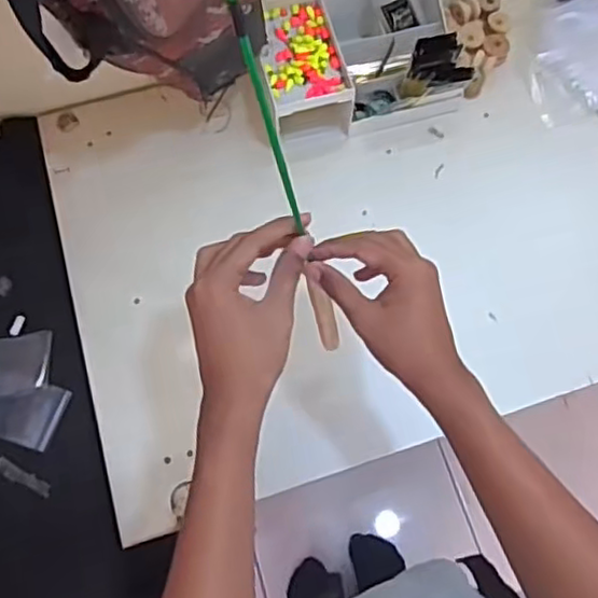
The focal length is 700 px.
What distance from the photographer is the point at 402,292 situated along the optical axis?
0.490 meters

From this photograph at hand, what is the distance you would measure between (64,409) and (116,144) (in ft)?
1.021

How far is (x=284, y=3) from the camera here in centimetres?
77.4

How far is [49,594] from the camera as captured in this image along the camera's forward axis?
67.6cm

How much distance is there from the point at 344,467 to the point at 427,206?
30.5 cm

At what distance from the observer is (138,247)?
784mm

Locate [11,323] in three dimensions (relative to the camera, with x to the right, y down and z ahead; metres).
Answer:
(-0.298, 0.020, 0.747)

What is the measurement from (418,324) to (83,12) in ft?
1.106

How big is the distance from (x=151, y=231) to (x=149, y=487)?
0.271 metres

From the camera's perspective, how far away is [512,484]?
17.59 inches

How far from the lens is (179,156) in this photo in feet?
2.681

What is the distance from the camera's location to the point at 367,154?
0.813 metres

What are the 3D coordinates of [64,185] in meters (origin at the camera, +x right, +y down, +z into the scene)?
(-0.268, -0.134, 0.803)

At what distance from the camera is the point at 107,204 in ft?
2.628

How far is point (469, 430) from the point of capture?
1.530ft

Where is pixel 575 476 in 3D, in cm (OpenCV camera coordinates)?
(54.0, 33.5, 139.0)

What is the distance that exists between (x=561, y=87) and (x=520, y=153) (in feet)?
0.329
